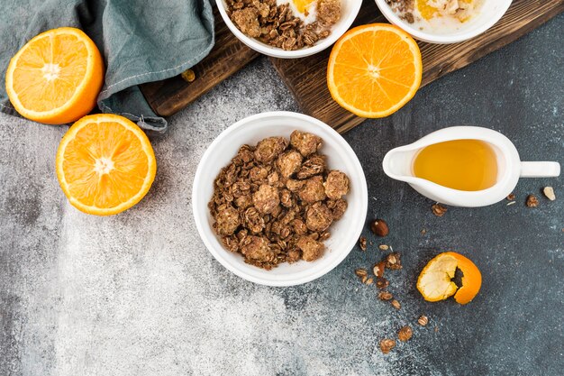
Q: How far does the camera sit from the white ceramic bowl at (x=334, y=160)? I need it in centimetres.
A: 62.6
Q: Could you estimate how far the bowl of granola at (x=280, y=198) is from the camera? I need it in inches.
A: 24.3
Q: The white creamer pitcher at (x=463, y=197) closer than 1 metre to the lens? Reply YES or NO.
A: YES
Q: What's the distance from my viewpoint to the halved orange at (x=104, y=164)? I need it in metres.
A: 0.620
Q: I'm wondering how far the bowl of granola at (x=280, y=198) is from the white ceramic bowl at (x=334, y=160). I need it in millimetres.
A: 53
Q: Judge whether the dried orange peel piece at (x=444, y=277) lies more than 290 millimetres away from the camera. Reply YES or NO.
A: YES
